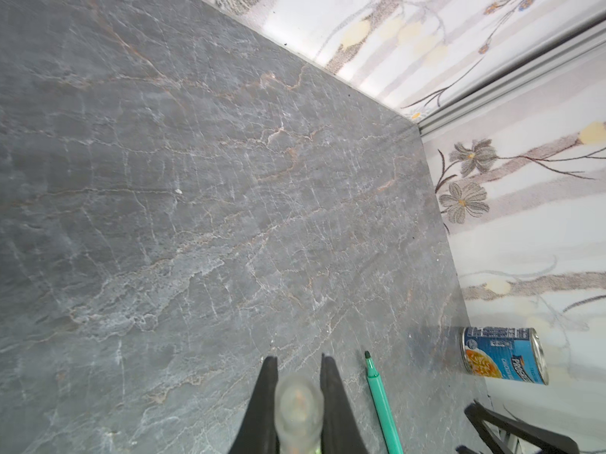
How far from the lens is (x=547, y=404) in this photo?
55.8 centimetres

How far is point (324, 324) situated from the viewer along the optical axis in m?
0.27

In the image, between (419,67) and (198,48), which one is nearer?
(198,48)

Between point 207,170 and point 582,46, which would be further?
point 582,46

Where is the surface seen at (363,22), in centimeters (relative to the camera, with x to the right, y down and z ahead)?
(8.9, -28.3, 37.2)

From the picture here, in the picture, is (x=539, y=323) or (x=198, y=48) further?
(x=539, y=323)

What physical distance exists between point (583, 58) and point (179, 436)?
32.65 inches

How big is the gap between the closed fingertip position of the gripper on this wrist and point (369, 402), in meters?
0.25

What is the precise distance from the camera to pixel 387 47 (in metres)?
0.43

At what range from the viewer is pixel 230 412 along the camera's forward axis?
0.19 m

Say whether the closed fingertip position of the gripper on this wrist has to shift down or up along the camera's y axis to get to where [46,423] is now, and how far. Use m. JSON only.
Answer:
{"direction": "down", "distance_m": 0.043}

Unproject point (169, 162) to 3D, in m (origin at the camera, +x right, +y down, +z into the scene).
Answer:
(-0.105, -0.048, 0.199)

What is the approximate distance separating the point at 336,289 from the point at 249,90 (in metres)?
0.23

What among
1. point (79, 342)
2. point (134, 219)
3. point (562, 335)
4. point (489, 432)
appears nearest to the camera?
point (79, 342)

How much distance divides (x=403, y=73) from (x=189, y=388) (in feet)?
1.89

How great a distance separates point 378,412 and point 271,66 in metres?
0.40

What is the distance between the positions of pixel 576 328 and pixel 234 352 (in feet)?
2.27

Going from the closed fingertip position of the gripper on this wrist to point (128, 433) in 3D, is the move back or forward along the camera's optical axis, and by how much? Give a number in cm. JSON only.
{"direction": "forward", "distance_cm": 5.4}

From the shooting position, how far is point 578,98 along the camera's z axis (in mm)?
503

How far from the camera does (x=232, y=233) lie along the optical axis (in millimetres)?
223

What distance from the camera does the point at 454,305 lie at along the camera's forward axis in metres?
0.53

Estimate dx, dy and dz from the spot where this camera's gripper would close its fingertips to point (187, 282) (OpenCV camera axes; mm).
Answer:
(-84, -11, 94)

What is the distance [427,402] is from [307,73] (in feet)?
1.57

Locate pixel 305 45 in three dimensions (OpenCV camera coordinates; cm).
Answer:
(0.3, -25.6, 38.1)

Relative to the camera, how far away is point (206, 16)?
0.26m

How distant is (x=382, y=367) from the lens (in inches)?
12.70

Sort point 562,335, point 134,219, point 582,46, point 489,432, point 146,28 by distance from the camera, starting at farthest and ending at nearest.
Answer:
point 562,335, point 582,46, point 489,432, point 146,28, point 134,219
